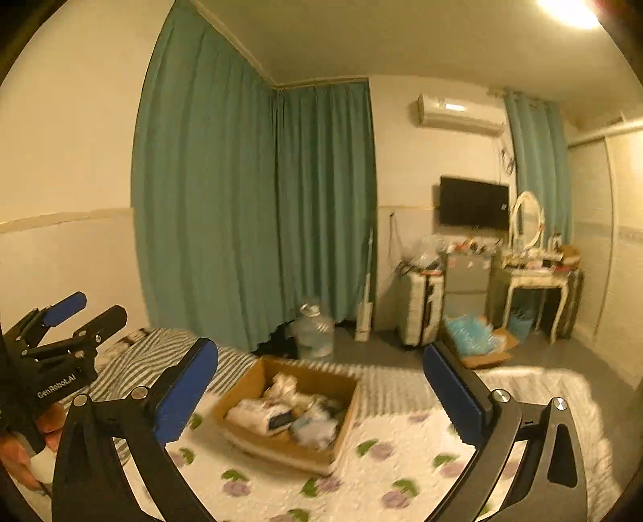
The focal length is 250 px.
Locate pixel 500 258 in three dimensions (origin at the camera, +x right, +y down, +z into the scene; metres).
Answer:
(1.583, -0.096, 1.759)

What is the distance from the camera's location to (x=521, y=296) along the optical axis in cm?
178.2

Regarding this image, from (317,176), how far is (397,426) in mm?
2130

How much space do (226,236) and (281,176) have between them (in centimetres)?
99.3

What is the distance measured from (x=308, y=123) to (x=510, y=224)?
2153 millimetres

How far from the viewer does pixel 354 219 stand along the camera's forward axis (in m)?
2.20

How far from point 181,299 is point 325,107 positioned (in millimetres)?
2097

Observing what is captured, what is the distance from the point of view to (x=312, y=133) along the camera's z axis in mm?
2120

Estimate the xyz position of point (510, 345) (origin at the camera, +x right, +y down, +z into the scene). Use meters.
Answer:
(1.349, 0.538, 1.314)

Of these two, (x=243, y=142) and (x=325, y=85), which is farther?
(x=325, y=85)

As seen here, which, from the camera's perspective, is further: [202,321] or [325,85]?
[325,85]

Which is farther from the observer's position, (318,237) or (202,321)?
(318,237)

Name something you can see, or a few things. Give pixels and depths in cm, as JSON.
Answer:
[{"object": "floral quilt", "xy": [401, 474], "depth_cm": 30.2}]

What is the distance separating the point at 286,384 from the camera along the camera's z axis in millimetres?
474

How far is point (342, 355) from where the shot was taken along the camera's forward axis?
6.219ft

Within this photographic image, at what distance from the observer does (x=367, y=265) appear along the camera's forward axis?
2233mm

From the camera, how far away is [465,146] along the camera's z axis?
5.926ft

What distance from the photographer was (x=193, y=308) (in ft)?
3.89
